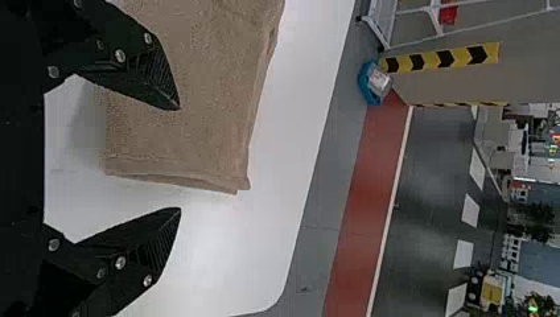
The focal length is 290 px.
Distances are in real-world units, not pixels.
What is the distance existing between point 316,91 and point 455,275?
259.26 inches

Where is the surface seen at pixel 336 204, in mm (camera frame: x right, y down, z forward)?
(369, 334, 2048)

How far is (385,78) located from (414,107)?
111.0cm

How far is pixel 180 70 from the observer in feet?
0.92

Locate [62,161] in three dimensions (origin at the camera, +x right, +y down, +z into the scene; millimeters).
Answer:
(-175, 4, 224)

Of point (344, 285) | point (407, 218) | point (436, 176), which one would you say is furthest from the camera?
point (436, 176)

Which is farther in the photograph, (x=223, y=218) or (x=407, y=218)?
(x=407, y=218)

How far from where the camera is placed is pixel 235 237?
36.0 centimetres

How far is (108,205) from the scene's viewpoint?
9.87 inches

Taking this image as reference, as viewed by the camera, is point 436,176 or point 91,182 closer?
point 91,182

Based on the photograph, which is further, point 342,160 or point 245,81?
point 342,160

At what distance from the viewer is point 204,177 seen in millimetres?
306

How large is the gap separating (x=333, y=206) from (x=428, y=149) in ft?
7.12

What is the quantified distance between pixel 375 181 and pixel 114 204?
96.59 inches

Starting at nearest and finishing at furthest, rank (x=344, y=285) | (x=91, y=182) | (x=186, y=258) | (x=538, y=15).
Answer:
(x=91, y=182) → (x=186, y=258) → (x=538, y=15) → (x=344, y=285)

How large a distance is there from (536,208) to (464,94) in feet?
41.67

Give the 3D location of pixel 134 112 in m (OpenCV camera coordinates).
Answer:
(-0.135, -0.040, 0.256)

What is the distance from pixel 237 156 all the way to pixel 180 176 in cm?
7.3

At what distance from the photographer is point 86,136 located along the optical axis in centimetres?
23.5

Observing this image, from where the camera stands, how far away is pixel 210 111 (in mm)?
308

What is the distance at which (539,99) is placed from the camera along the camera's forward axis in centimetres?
211.0

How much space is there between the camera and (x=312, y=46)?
1.432 ft

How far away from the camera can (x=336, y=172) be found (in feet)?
6.58
